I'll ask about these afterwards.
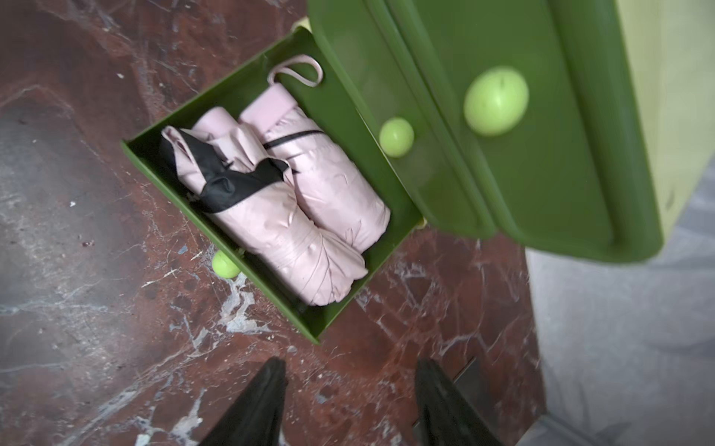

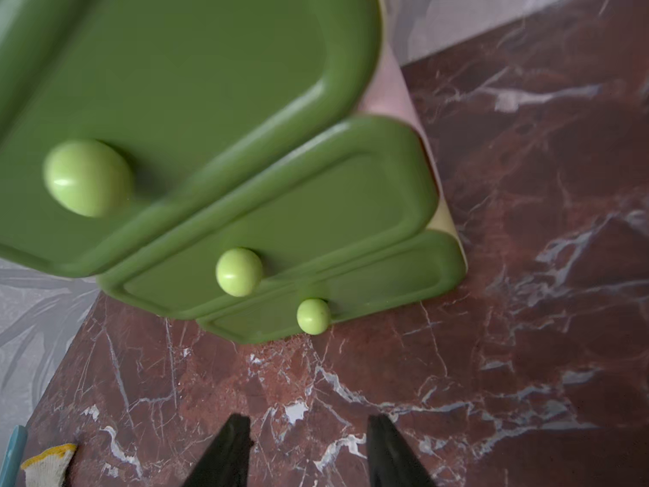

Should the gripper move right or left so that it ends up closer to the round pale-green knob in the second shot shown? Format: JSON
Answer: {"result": "left"}
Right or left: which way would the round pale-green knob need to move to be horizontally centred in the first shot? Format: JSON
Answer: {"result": "left"}
